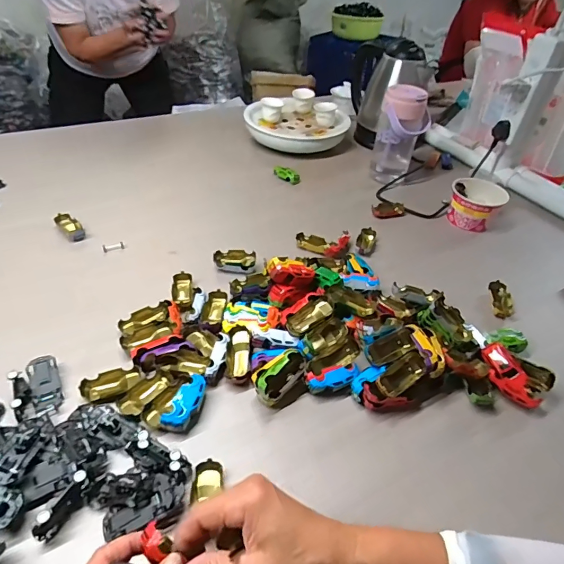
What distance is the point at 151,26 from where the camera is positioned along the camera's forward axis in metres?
1.17

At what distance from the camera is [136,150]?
956mm

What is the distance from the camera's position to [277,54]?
2269 millimetres

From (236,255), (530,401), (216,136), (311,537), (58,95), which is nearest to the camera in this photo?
(311,537)

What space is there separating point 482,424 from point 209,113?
1.00 metres

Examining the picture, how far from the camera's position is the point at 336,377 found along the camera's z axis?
0.48 m

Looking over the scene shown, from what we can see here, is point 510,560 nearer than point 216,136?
Yes

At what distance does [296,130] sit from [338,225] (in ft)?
1.05

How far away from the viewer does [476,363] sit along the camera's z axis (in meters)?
0.52

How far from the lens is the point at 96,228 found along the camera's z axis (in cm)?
69.8

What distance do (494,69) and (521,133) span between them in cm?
19.2

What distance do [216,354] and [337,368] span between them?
0.14 m

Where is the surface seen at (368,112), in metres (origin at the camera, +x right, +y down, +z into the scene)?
(0.209, -0.412, 1.010)

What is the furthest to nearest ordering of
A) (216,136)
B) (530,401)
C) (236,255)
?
1. (216,136)
2. (236,255)
3. (530,401)

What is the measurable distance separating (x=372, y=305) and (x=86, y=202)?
53.9cm

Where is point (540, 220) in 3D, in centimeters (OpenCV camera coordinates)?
(48.1, -11.4, 77.6)

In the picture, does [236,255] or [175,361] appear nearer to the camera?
[175,361]

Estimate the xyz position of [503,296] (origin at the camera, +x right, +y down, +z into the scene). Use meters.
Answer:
(0.331, 0.021, 0.623)

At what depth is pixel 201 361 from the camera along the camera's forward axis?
502 millimetres

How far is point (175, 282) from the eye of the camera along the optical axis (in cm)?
60.7

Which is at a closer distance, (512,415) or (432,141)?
(512,415)

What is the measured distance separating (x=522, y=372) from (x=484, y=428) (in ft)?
0.26

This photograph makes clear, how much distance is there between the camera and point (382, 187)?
2.822 ft
